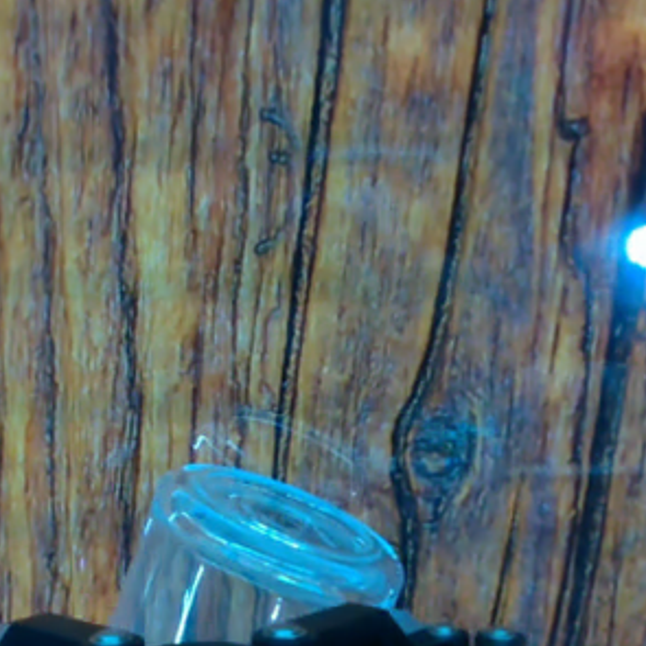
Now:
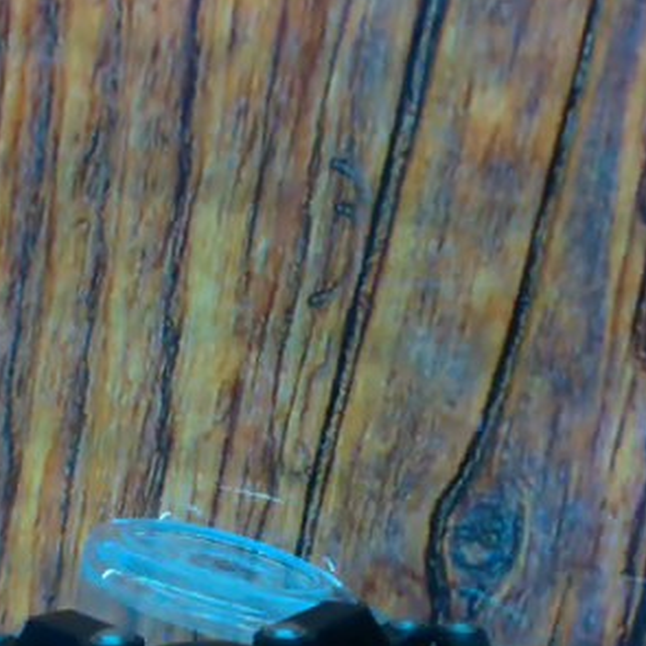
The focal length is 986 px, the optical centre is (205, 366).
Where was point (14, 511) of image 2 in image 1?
[3, 480]
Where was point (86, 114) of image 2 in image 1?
[13, 93]
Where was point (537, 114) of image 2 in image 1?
[453, 44]
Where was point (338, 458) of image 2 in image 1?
[300, 394]
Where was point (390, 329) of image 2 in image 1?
[335, 268]
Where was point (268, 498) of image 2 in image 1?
[240, 438]
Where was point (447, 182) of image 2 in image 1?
[374, 120]
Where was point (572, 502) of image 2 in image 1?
[518, 405]
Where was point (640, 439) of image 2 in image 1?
[575, 340]
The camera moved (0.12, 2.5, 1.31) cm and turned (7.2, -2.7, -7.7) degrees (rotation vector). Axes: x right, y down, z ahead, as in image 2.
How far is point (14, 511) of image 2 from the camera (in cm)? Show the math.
In image 1: (3, 480)
Lens distortion: small
Without the rotation = (3, 480) rotated by (-7.2, 2.7, 7.7) degrees = (25, 580)
Parallax in y = 580 - 511 = 69 px
Pixels from centre = 580 - 366 = 214 px
Depth = (focal length * move down - pixels from centre * move ahead) / parallax = (986 * 2.5 - 214 * 1.31) / 69 = (2465 - 280.34) / 69 = 2184.66 / 69 = 31.7 cm
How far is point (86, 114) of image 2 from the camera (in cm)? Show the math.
In image 1: (13, 93)
Lens distortion: small
Without the rotation = (13, 93) rotated by (-7.2, 2.7, 7.7) degrees = (94, 205)
Parallax in y = 205 - 114 = 91 px
Pixels from centre = 205 - 366 = -161 px
Depth = (focal length * move down - pixels from centre * move ahead) / parallax = (986 * 2.5 - (-161) * 1.31) / 91 = (2465 - (-210.91)) / 91 = 2675.91 / 91 = 29.4 cm
